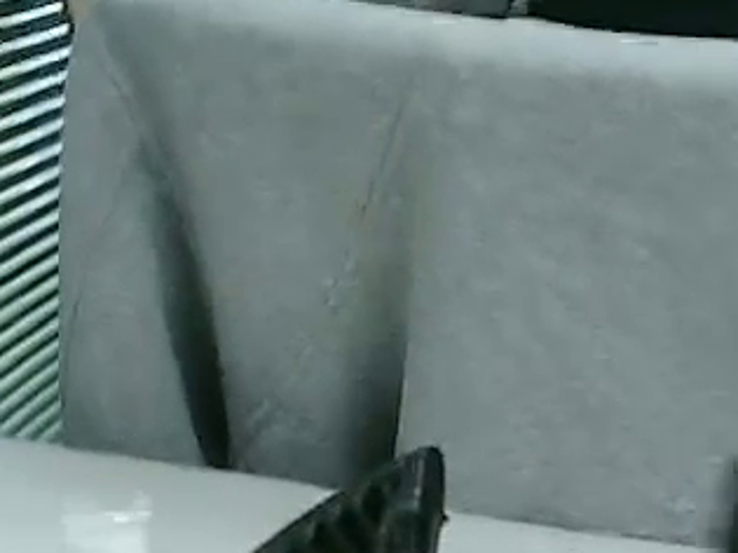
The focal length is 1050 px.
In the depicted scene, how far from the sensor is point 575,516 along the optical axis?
0.42 m

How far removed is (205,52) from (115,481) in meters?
0.21

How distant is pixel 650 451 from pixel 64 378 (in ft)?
0.93

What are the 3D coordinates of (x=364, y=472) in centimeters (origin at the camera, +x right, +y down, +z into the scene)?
(-0.3, 9.1, 49.4)

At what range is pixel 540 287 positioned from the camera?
39.2cm

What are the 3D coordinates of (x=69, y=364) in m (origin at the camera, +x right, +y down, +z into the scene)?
(-0.139, 0.042, 0.525)

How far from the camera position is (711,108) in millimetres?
352

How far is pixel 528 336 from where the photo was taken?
401 millimetres

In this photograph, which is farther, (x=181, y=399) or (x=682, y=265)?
(x=181, y=399)

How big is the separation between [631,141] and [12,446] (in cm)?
35.5

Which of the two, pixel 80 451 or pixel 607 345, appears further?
pixel 80 451

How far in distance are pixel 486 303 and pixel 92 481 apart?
0.23 metres

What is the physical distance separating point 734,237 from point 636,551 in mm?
145

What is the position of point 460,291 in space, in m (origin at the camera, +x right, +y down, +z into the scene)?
(0.035, 0.006, 0.404)

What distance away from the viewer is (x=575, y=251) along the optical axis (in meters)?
0.38

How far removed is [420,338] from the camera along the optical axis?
419 mm

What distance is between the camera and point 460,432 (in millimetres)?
425

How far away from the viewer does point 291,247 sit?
0.45 meters

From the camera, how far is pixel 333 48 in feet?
1.34

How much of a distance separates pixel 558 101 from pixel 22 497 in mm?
312

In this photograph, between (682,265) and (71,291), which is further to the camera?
(71,291)
